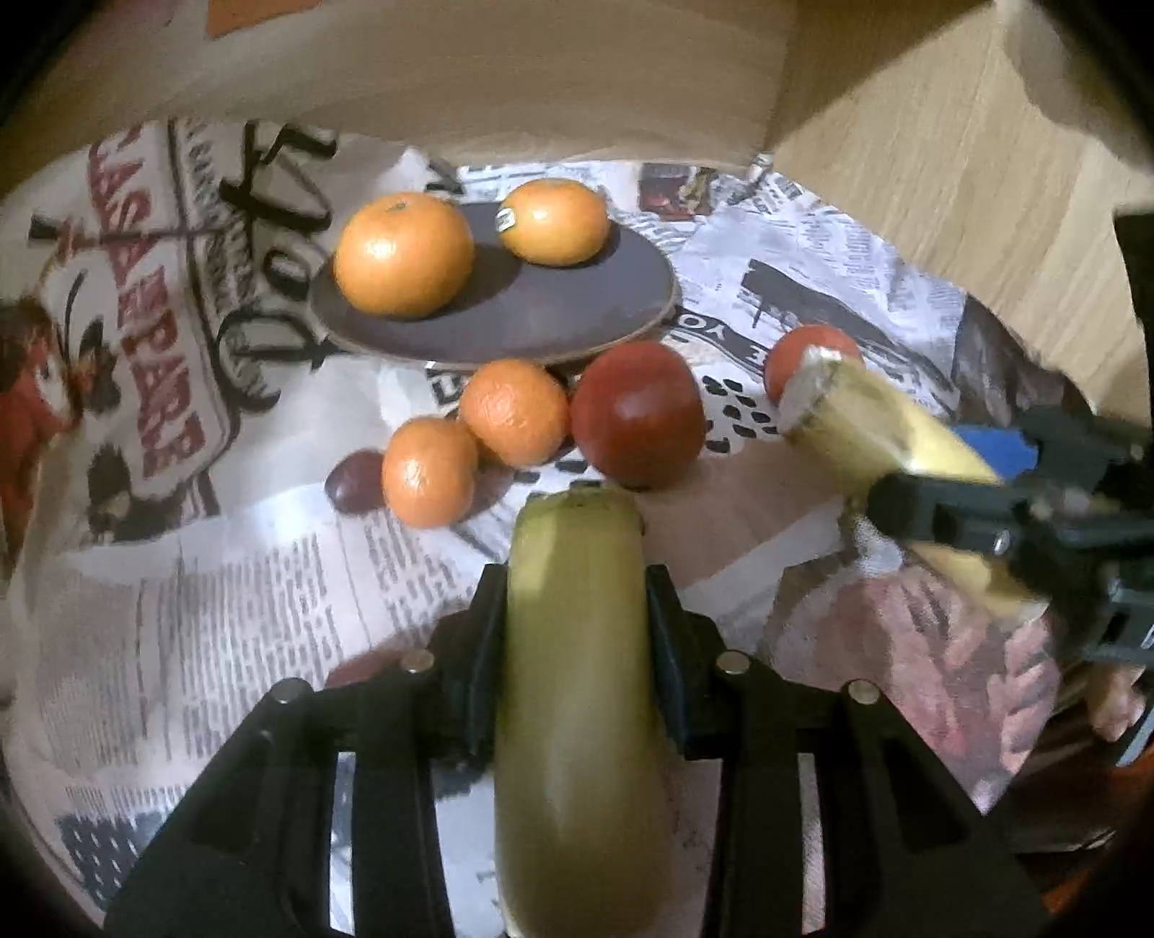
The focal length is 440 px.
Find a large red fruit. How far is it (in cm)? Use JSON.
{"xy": [635, 412], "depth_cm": 12.9}
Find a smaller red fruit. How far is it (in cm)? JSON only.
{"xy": [783, 359], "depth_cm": 17.1}
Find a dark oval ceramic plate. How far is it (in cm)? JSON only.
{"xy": [514, 307], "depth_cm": 20.8}
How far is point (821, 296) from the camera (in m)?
0.273
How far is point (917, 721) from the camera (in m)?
0.093
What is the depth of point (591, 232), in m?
0.218
